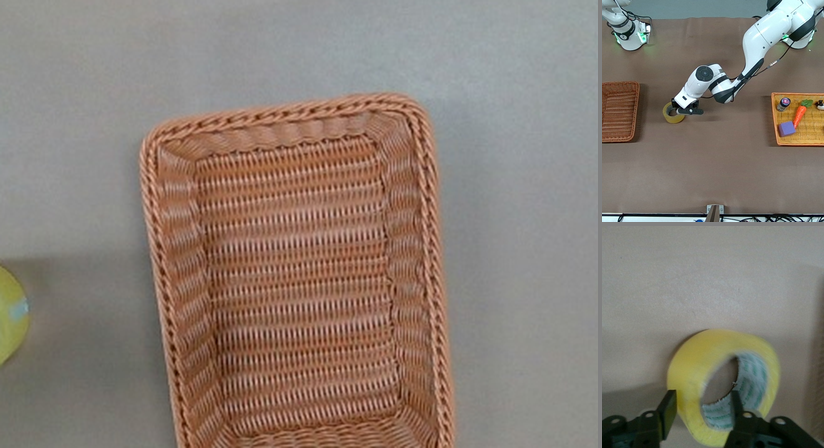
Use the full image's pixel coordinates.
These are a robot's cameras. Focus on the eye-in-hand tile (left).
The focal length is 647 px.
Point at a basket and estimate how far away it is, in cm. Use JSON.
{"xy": [165, 297], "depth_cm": 55.4}
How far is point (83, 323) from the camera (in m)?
0.62
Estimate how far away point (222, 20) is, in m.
0.57
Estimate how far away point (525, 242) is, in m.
0.59
